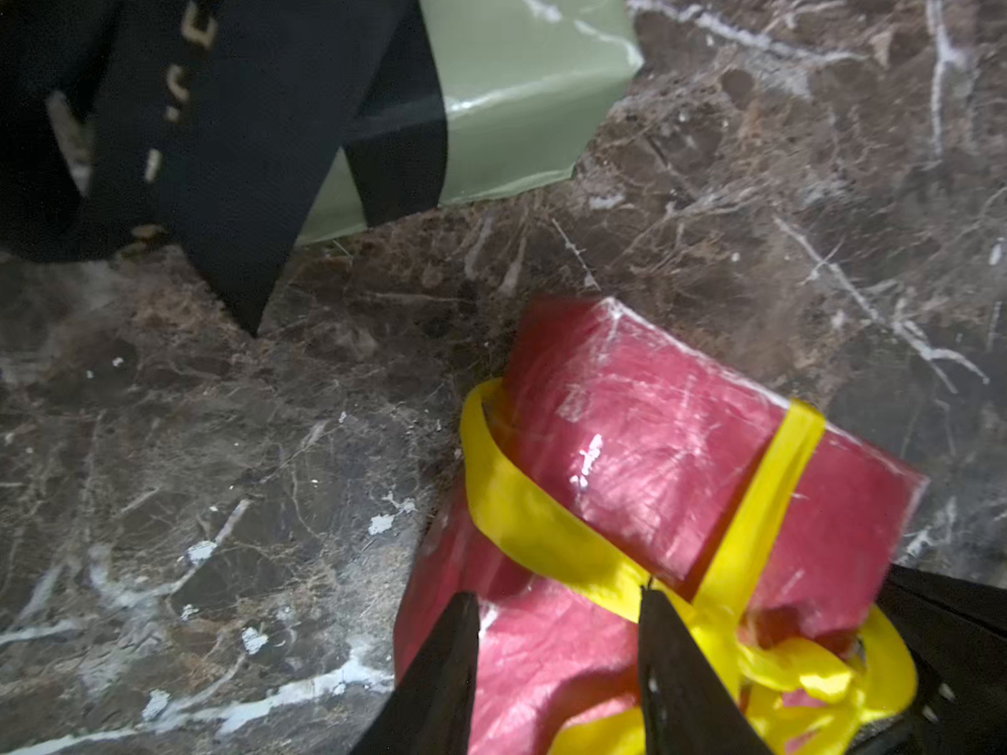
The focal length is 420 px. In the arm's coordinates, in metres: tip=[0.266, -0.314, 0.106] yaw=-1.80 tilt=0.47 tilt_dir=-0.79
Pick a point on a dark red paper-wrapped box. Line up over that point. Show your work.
Dark red paper-wrapped box: pixel (631, 426)
Going straight down, the gripper lands at: (542, 582)
Offset right in the image ≈ 0.024 m
Offset up in the image ≈ 0.036 m
Image right, in the arm's axes = (cos(yaw), sin(yaw)) = (cos(-1.80), sin(-1.80)) = (-0.227, -0.974)
Image up, in the arm's axes = (-sin(yaw), cos(yaw)) = (0.974, -0.227)
Move = offset right × image right + offset up × image up = 0.024 × (-0.227, -0.974) + 0.036 × (0.974, -0.227) = (0.030, -0.032) m
Goal = tip + move = (0.266, -0.314) + (0.030, -0.032) = (0.296, -0.346) m
Distance to move = √(0.030² + (-0.032)²) = 0.044 m
Lined up to begin with (within 0.02 m)? 0.044 ≥ 0.02, so no
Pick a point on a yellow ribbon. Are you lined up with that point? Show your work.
Yellow ribbon: pixel (866, 690)
Going straight down, the gripper lands at: (542, 582)
Offset right in the image ≈ 0.099 m
Offset up in the image ≈ -0.043 m
Image right, in the arm's axes = (cos(yaw), sin(yaw)) = (cos(-1.80), sin(-1.80)) = (-0.227, -0.974)
Image up, in the arm's axes = (-sin(yaw), cos(yaw)) = (0.974, -0.227)
Move = offset right × image right + offset up × image up = 0.099 × (-0.227, -0.974) + (-0.043) × (0.974, -0.227) = (-0.064, -0.087) m
Goal = tip + move = (0.266, -0.314) + (-0.064, -0.087) = (0.202, -0.401) m
Distance to move = √((-0.064)² + (-0.087)²) = 0.108 m
Lined up (within 0.02 m)? 0.108 ≥ 0.02, so no
